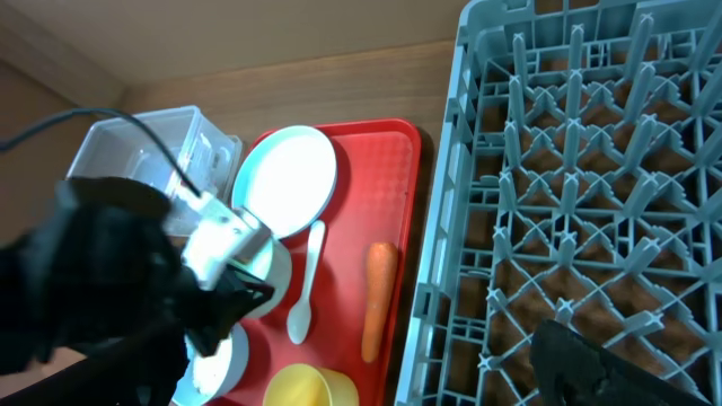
Say whether the orange carrot at [381, 259] is less than 740 millimeters from the pincer tips.
=> yes
